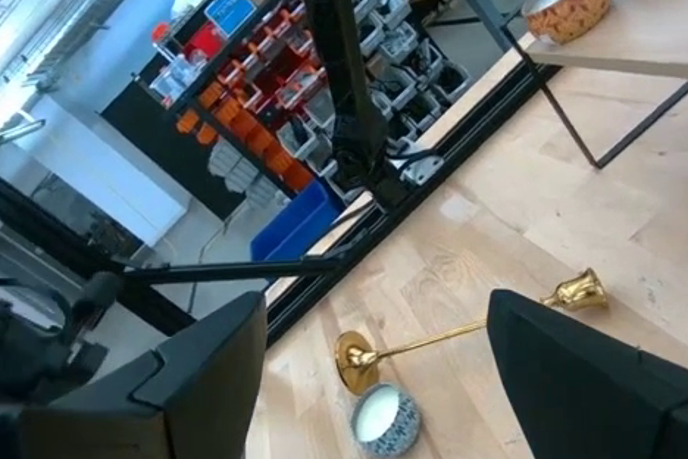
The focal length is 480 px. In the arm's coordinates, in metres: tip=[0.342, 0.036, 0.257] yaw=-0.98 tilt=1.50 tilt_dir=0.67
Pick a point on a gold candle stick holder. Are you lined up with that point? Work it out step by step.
Gold candle stick holder: at (581, 292)
Spot straight below the gripper: below the image
Offset right in the image ≈ 0.024 m
Offset up in the image ≈ 0.216 m
Image right, in the arm's axes = (cos(yaw), sin(yaw)) = (cos(-0.98), sin(-0.98)) = (0.557, -0.830)
Image up, in the arm's axes = (-sin(yaw), cos(yaw)) = (0.830, 0.557)
Move = offset right * image right + offset up * image up = 0.024 * (0.557, -0.830) + 0.216 * (0.830, 0.557) = (0.193, 0.100) m
Target = tip + move = (0.342, 0.036) + (0.193, 0.100) = (0.535, 0.136) m
Distance to move = sqrt(0.193^2 + 0.100^2) = 0.217 m
Lined up (within 0.02 m)? 0.217 >= 0.02, so no
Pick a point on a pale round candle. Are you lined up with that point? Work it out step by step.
Pale round candle: at (381, 403)
Spot straight below the gripper: below the image
Offset right in the image ≈ -0.168 m
Offset up in the image ≈ 0.221 m
Image right, in the arm's axes = (cos(yaw), sin(yaw)) = (cos(-0.98), sin(-0.98)) = (0.557, -0.830)
Image up, in the arm's axes = (-sin(yaw), cos(yaw)) = (0.830, 0.557)
Move = offset right * image right + offset up * image up = -0.168 * (0.557, -0.830) + 0.221 * (0.830, 0.557) = (0.090, 0.263) m
Target = tip + move = (0.342, 0.036) + (0.090, 0.263) = (0.432, 0.299) m
Distance to move = sqrt(0.090^2 + 0.263^2) = 0.278 m
Lined up (within 0.02 m)? 0.278 >= 0.02, so no
